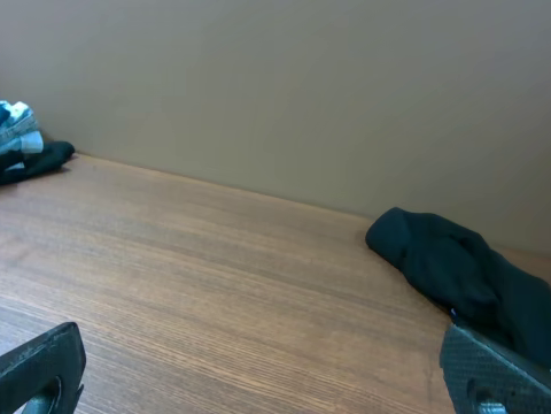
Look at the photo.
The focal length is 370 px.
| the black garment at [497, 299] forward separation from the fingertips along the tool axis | 223 mm |
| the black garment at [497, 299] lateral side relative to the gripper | right |
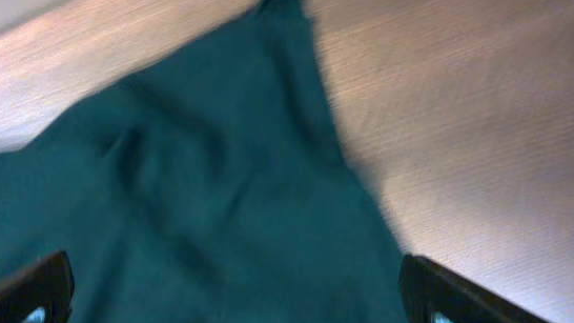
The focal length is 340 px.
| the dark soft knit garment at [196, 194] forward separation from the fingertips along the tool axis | 156 mm |
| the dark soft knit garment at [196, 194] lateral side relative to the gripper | left |
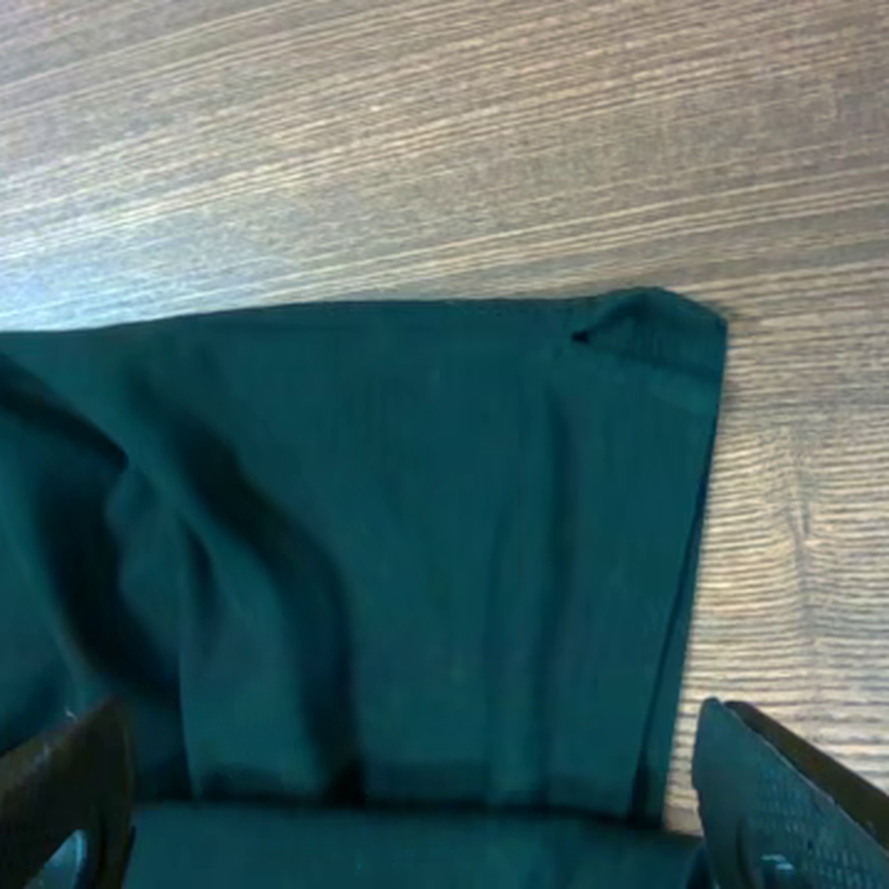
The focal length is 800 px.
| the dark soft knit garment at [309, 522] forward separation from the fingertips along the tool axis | 147 mm |
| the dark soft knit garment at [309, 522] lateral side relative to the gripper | left |
